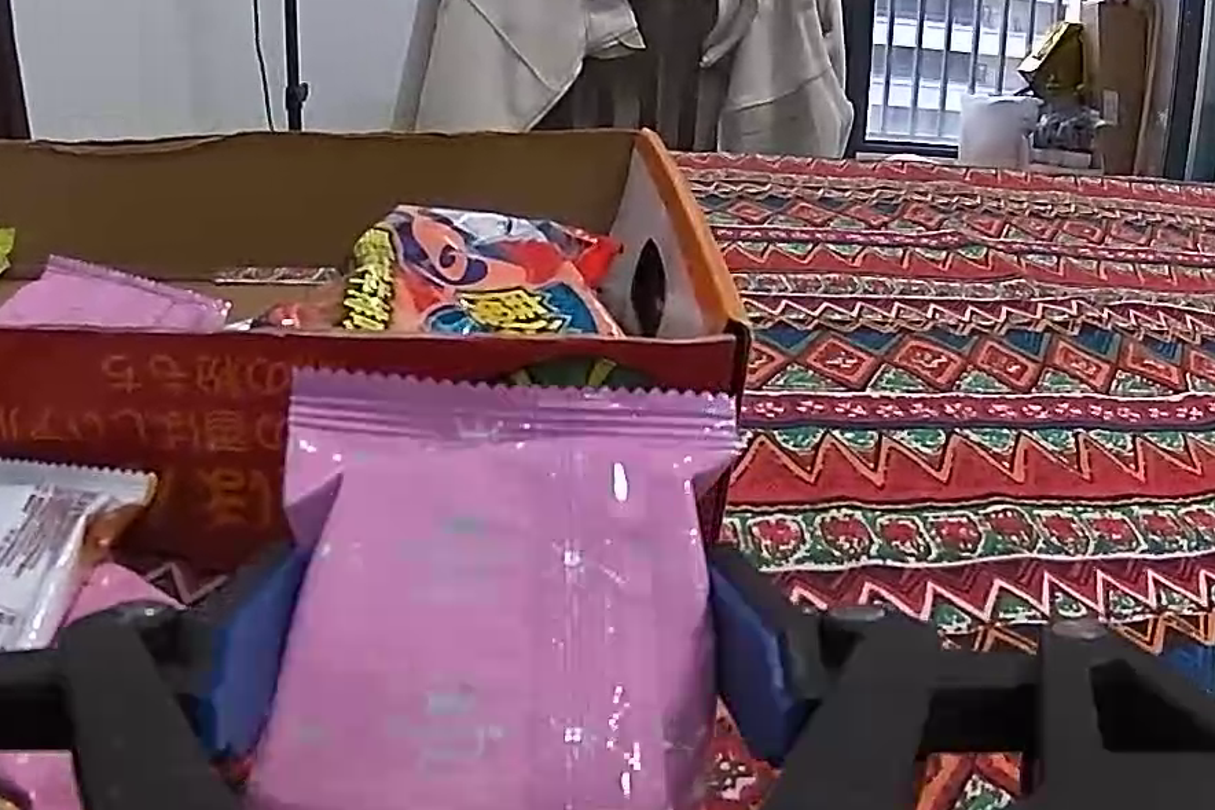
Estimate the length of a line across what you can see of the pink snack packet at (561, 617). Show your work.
Actual span ≈ 4.9 cm
Edges: (296, 603), (708, 626)
Span in pixels = √((708 − 296)² + (626 − 603)²) = 413 px
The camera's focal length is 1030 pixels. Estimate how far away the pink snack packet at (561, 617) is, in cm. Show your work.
Distance = focal length × actual span / span in pixels = 1030 × 4.9 / 413 = 12.2 cm
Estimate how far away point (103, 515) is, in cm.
21.2
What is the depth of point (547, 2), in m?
1.19
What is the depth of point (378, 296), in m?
0.26
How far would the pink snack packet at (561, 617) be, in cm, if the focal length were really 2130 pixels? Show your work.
Distance = focal length × actual span / span in pixels = 2130 × 4.9 / 413 = 25.3 cm
